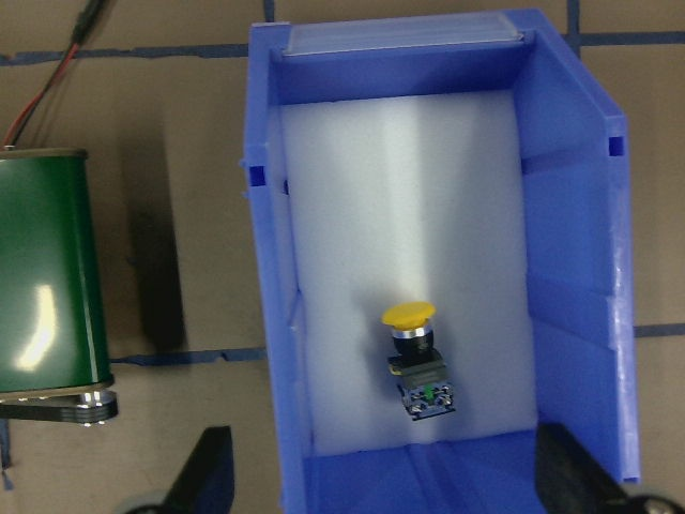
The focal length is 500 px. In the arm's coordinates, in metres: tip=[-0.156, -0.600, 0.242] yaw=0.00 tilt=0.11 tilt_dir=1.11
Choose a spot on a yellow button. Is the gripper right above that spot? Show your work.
Yellow button: at (405, 316)
Where the gripper would land: (347, 331)
Gap right in the image ≈ 0.040 m
Gap up in the image ≈ 0.013 m
Image right, in the arm's axes = (cos(yaw), sin(yaw)) = (cos(0.00), sin(0.00)) = (1.000, 0.000)
Image up, in the arm's axes = (-sin(yaw), cos(yaw)) = (0.000, 1.000)
Move = gap right × image right + gap up × image up = 0.040 × (1.000, 0.000) + 0.013 × (0.000, 1.000) = (0.040, 0.013) m
Goal = tip + move = (-0.156, -0.600) + (0.040, 0.013) = (-0.116, -0.587) m
Distance to move = √(0.040² + 0.013²) = 0.042 m
Lined up (within 0.02 m)? 0.042 ≥ 0.02, so no
